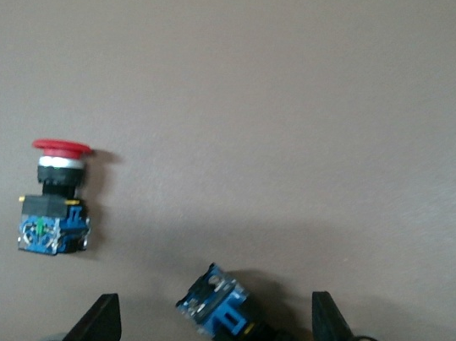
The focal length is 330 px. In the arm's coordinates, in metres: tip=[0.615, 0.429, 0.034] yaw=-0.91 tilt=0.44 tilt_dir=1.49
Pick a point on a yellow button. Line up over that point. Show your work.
Yellow button: pixel (244, 331)
Where the gripper would land: (217, 298)
Offset right in the image ≈ 0.014 m
Offset up in the image ≈ -0.015 m
Image right, in the arm's axes = (cos(yaw), sin(yaw)) = (cos(-0.91), sin(-0.91)) = (0.614, -0.790)
Image up, in the arm's axes = (-sin(yaw), cos(yaw)) = (0.790, 0.614)
Move = offset right × image right + offset up × image up = 0.014 × (0.614, -0.790) + (-0.015) × (0.790, 0.614) = (-0.003, -0.020) m
New position = tip + move = (0.615, 0.429) + (-0.003, -0.020) = (0.612, 0.409) m
Length of the move = √((-0.003)² + (-0.020)²) = 0.02022 m
Lined up before moving (within 0.02 m)? 0.02022 ≥ 0.02, so no
